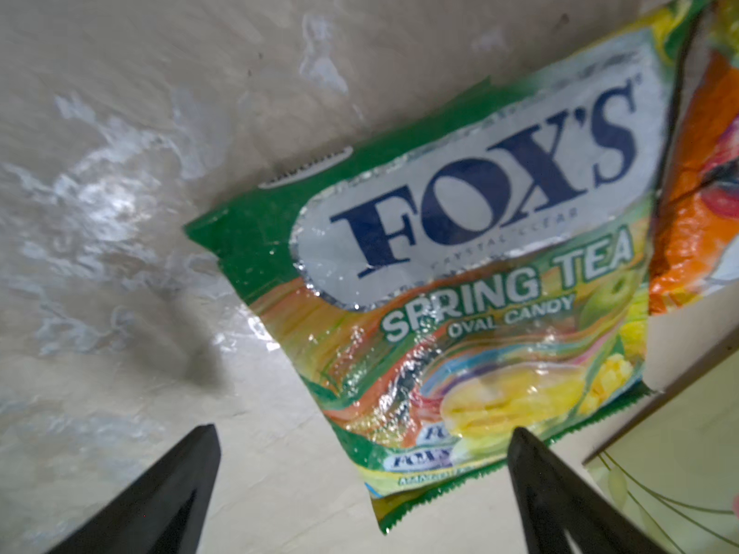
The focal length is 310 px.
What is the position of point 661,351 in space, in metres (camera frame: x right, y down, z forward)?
(0.168, 0.040, 0.184)

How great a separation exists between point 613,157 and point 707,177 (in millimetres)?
55

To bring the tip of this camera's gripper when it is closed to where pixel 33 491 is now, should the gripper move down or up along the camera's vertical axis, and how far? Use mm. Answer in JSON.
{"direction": "down", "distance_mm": 19}

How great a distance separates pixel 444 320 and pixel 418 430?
3.8 centimetres

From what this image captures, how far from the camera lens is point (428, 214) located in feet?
0.26

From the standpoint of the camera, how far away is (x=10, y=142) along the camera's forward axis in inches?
2.56

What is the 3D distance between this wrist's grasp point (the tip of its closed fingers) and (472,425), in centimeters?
4.0

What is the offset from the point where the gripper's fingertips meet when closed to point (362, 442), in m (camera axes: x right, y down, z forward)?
(0.001, 0.002, 0.007)

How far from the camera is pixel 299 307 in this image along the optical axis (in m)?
0.08

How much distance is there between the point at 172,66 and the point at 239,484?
139mm

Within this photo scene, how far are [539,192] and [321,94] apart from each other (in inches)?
2.42

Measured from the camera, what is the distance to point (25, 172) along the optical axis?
0.222 feet

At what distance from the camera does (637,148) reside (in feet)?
0.27

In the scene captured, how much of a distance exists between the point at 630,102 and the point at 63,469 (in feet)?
0.65

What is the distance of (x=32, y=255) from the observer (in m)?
0.07

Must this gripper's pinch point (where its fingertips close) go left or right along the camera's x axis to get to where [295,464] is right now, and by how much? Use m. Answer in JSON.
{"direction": "left", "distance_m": 0.028}

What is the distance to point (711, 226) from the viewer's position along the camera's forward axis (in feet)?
0.37

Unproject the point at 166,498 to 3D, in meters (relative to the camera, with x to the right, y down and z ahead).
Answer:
(-0.047, 0.048, 0.072)

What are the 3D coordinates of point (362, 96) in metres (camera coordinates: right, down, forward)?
(-0.002, -0.046, 0.082)

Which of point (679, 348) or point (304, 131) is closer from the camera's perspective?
point (304, 131)

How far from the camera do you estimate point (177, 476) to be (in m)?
0.07

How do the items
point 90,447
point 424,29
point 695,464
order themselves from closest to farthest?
point 424,29 → point 90,447 → point 695,464

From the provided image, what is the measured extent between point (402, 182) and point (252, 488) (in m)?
0.13

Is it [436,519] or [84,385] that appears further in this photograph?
[436,519]

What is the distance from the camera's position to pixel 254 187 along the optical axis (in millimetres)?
83

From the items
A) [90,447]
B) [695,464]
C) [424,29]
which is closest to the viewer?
[424,29]

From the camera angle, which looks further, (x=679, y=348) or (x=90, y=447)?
(x=679, y=348)
